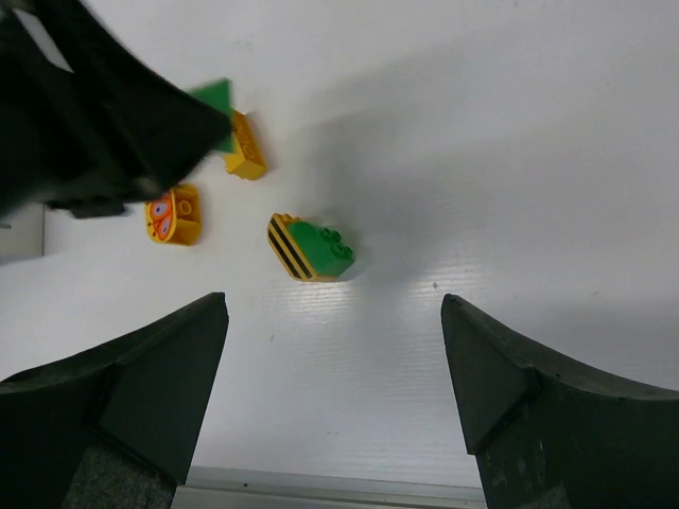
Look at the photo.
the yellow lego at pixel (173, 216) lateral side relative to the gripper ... left
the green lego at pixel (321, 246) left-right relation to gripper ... left
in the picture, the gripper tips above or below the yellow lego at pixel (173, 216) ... below
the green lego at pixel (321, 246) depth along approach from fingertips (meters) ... 0.117
